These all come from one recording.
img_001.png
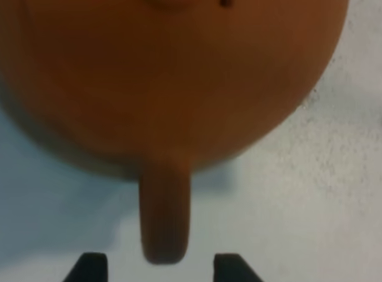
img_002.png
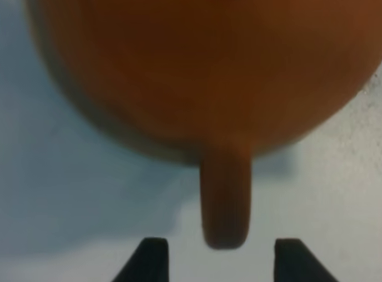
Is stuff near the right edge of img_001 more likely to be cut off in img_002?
yes

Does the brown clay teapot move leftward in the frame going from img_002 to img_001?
yes

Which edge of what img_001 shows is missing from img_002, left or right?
right

